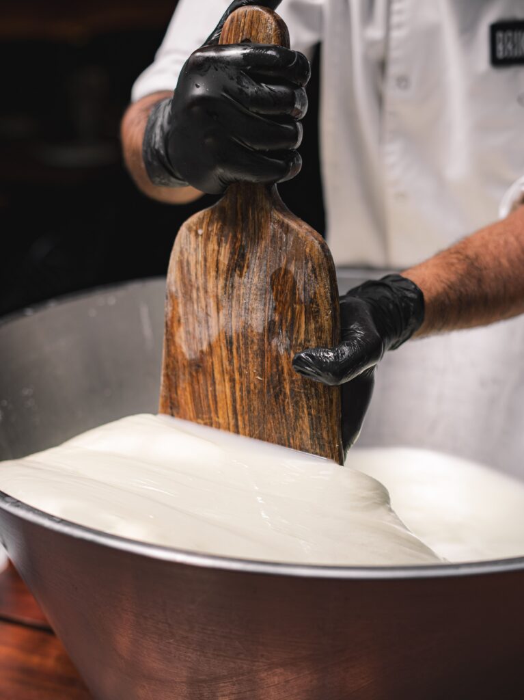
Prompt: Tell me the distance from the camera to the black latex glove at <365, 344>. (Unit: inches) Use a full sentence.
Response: The camera is separated from the black latex glove at <365, 344> by 38.1 inches.

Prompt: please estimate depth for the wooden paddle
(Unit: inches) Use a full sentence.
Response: The distance from the camera to the wooden paddle comes out to 39.4 inches.

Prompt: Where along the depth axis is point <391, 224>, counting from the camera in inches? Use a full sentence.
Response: The distance from the camera to point <391, 224> is 58.7 inches.

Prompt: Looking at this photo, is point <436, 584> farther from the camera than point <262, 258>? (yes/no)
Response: no

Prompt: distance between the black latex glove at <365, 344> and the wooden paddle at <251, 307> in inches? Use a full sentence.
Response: The actual distance between the black latex glove at <365, 344> and the wooden paddle at <251, 307> is close to 4.3 inches.

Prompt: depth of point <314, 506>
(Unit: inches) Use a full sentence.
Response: Along the camera's viewing axis, point <314, 506> is 36.7 inches out.

